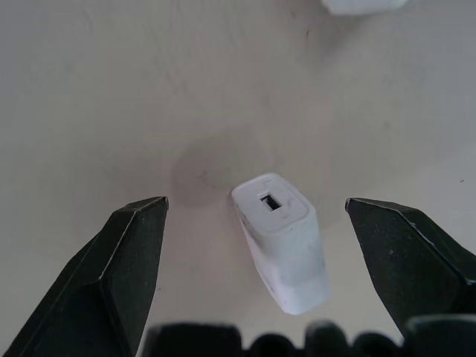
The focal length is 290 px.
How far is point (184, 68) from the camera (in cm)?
10.4
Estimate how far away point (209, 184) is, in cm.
12.8
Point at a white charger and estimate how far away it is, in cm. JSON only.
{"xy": [284, 241], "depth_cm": 9.5}
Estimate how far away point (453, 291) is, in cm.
6.0
